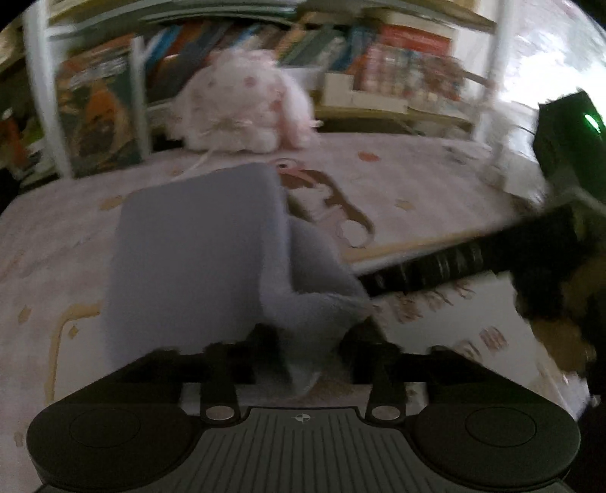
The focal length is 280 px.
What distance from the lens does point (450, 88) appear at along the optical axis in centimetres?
50.3

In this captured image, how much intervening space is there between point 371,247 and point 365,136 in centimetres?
30.8

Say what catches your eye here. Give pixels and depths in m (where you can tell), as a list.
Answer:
- grey-blue cloth (196, 247)
- cartoon-print table mat (416, 189): 0.371 m

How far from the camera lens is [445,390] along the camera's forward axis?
0.203ft

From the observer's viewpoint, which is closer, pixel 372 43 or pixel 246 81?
pixel 246 81

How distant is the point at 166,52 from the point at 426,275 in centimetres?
56.0

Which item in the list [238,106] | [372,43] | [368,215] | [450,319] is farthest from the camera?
[372,43]

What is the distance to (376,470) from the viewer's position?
0.040m

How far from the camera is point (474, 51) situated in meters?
0.486

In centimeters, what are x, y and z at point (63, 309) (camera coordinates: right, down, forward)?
(-24.2, 4.8, 20.6)

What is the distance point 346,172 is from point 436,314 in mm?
245

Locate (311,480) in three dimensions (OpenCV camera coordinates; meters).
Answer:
(0.001, 0.039, 0.039)

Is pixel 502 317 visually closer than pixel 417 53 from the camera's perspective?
Yes

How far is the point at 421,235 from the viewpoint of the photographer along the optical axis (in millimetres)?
302

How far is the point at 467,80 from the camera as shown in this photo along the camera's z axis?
0.491 m

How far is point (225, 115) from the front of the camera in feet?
1.216

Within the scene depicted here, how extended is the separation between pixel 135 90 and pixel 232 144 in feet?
0.631

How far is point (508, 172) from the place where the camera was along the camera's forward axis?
1.189ft
